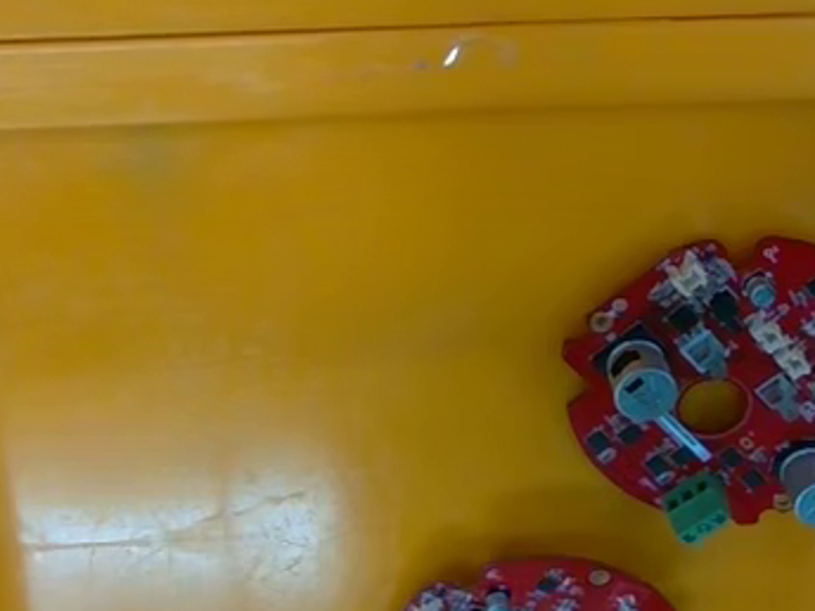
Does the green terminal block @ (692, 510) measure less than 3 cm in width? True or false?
true

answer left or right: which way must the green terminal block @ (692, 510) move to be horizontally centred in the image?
left

